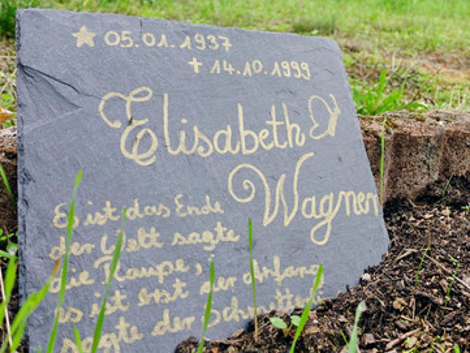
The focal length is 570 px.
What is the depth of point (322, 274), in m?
0.42
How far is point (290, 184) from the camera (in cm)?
44.2
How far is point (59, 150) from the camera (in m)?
0.37
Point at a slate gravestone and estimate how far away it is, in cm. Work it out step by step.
Pixel: (184, 179)
Opposite edges: (20, 176), (371, 179)
Apparent size = √((371 − 20)² + (179 − 176)²) = 351 px
True size ≈ 25.3 cm
Distance from the camera = focal length × true size / apparent size = 570 × 25.3 / 351 = 41.1 cm
